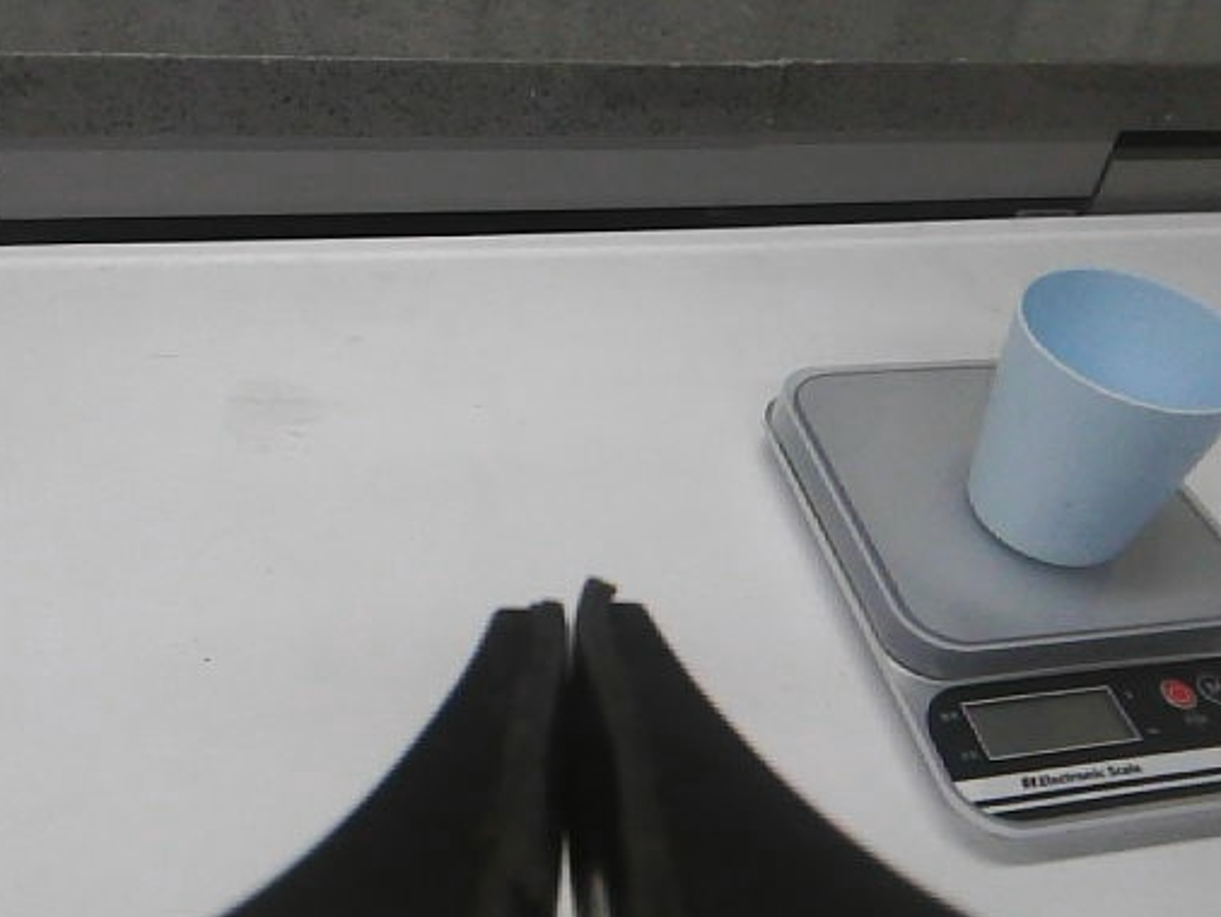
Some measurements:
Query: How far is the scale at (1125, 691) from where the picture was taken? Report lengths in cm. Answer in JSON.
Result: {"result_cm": 39.7}
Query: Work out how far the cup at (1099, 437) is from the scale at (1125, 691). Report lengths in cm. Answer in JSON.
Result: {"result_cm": 9.2}
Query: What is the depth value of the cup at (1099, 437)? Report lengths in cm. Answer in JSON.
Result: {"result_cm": 36.8}
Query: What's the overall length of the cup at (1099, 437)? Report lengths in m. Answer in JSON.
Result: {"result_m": 0.099}
